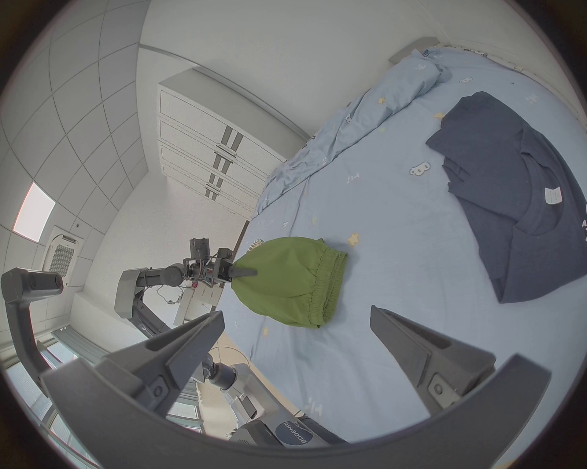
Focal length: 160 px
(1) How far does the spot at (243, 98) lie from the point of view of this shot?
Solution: Looks like 51.8 inches.
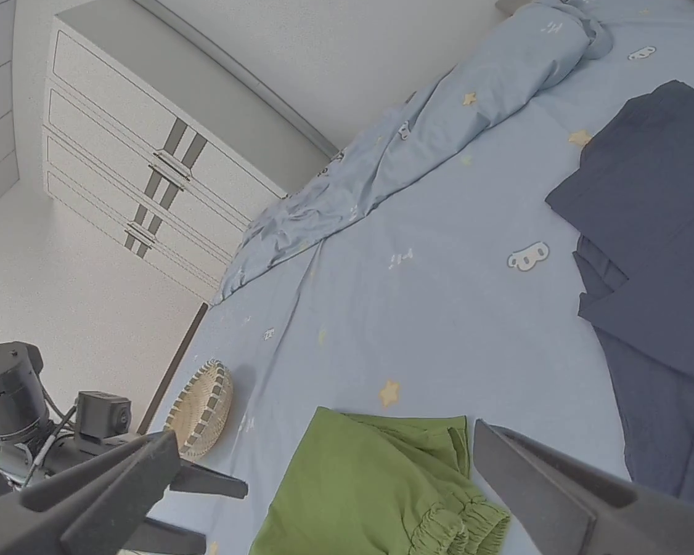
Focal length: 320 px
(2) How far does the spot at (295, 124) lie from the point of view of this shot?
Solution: Looks like 68.3 inches.
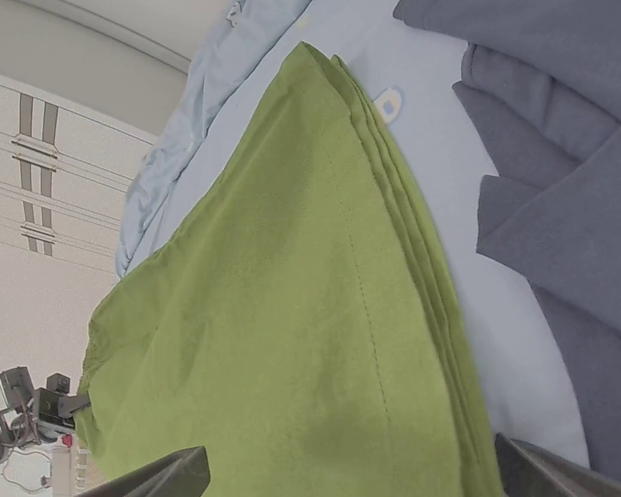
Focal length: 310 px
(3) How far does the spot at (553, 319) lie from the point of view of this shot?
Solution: Looks like 2.5 inches.
